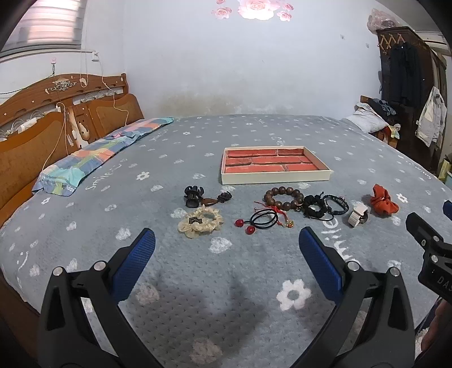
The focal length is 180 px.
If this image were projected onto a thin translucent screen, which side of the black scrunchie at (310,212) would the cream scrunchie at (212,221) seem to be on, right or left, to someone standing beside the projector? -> left
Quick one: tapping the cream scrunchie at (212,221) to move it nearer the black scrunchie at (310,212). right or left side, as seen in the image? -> left
